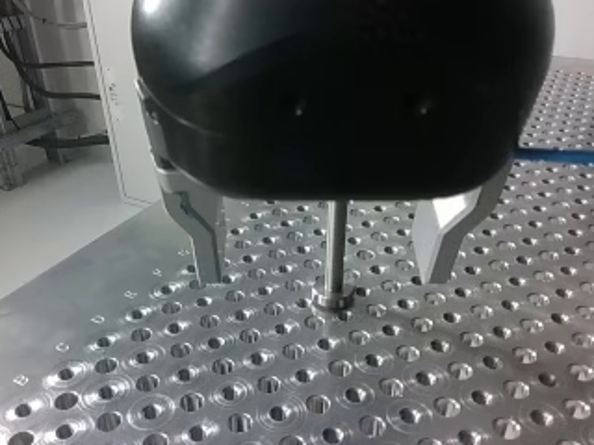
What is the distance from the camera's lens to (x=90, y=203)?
1.816m

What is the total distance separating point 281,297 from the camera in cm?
25.4

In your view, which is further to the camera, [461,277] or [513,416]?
[461,277]

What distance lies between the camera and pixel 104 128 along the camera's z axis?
200.5 centimetres

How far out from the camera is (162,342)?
0.746ft

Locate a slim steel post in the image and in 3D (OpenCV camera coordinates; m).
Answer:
[335,245], at (0.016, 0.010, 0.237)

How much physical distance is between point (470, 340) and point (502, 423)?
0.043 m

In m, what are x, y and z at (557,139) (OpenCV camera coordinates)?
(0.191, -0.060, 0.425)

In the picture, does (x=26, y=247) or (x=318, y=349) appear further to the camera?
(x=26, y=247)

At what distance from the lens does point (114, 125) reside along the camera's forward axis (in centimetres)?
167.2

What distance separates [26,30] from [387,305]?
1975 mm

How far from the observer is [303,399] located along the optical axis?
20.2cm

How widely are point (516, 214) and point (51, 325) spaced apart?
249mm

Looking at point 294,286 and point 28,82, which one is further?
point 28,82

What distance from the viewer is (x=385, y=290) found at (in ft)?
0.855

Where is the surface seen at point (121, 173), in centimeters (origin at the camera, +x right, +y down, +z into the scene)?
(-55.1, -15.5, 176.1)

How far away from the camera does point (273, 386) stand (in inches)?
8.16

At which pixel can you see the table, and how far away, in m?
[158, 390], 0.204 m

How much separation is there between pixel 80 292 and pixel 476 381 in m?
0.174

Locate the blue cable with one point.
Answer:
(585,158)
